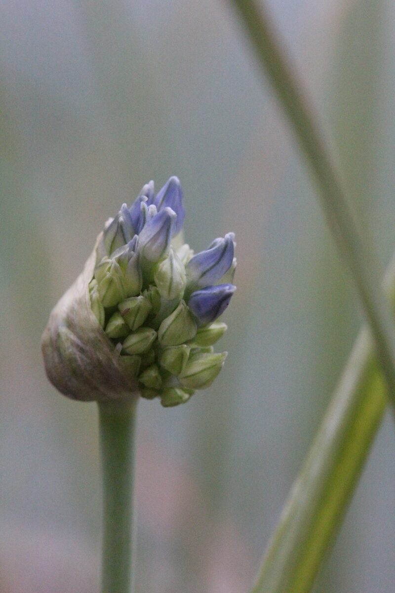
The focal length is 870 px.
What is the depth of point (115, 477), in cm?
20.2
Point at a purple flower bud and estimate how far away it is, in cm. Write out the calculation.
Location: (211, 263)
Edges: (188, 287), (234, 234)
Size in pixels = √((234 − 188)² + (287 − 234)²) = 70 px
Physical size ≈ 1.6 cm
Depth = focal length × physical size / size in pixels = 870 × 1.6 / 70 = 19.9 cm
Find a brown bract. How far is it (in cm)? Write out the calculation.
Location: (84, 348)
Edges: (97, 237), (98, 400)
Size in pixels = √((98 − 97)² + (400 − 237)²) = 163 px
Physical size ≈ 3.7 cm
Depth = focal length × physical size / size in pixels = 870 × 3.7 / 163 = 19.7 cm
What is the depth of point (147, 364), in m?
0.21
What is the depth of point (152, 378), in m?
0.20
